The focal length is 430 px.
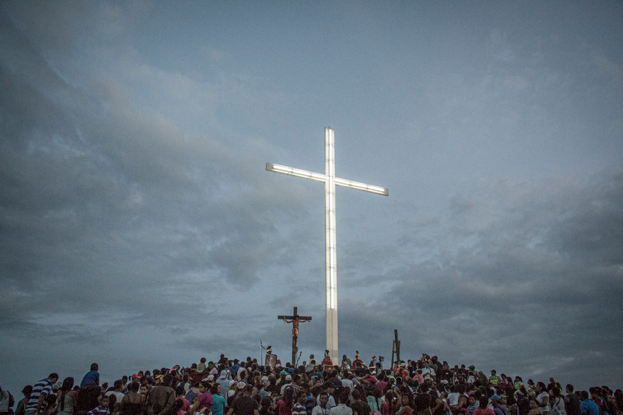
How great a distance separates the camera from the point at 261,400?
37.9ft

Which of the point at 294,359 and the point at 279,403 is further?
the point at 294,359

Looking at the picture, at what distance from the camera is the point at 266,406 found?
9.99 metres

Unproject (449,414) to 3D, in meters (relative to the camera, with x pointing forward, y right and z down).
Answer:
(10.46, 3.40, 5.09)

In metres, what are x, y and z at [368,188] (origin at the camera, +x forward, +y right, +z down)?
(25.53, 3.44, -1.14)

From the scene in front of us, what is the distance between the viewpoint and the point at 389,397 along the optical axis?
10.4 metres

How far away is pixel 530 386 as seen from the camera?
17.6m

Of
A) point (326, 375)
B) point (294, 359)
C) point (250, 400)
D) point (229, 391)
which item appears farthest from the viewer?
point (294, 359)

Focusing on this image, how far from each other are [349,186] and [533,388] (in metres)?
13.3

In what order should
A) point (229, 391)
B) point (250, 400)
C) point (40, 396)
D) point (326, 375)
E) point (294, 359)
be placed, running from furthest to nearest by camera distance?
point (294, 359), point (326, 375), point (229, 391), point (40, 396), point (250, 400)

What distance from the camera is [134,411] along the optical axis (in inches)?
379

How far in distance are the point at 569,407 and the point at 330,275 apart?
12.4 metres

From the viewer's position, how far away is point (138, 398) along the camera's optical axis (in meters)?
9.77

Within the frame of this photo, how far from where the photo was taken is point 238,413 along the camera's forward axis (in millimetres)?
8930

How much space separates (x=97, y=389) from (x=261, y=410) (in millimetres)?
3961

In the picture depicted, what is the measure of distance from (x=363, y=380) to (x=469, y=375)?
303 inches

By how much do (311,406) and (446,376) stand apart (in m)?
10.3

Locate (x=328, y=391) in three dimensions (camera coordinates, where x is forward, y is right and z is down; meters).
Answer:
(11.09, 0.43, 4.79)

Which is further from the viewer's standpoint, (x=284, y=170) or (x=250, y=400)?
(x=284, y=170)

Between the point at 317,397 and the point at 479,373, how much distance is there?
11.9 meters

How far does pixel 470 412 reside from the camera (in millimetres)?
10828

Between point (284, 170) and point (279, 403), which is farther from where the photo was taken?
point (284, 170)

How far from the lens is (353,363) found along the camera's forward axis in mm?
21281
